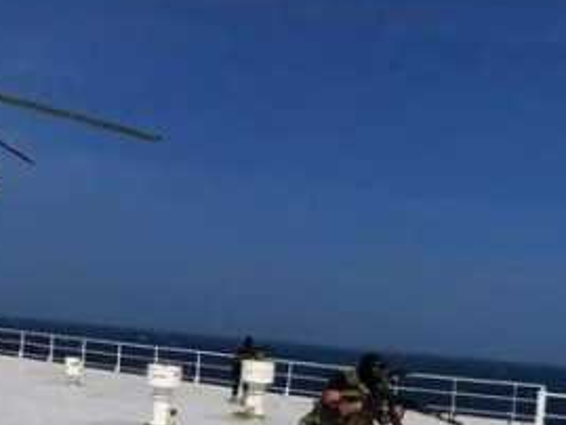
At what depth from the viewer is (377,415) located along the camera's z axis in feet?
25.2

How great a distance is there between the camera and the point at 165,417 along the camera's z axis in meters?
13.9

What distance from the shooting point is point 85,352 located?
911 inches

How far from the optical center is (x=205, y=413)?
17122 millimetres

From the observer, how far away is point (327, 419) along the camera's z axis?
759cm

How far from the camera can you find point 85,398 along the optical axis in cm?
1804

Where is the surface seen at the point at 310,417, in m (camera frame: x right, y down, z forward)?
(0.22, 1.65, 7.70)

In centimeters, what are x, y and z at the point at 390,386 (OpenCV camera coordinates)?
(92, 150, 833)

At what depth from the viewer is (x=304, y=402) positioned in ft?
67.5

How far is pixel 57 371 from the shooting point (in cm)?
2463

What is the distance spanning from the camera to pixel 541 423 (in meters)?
16.8
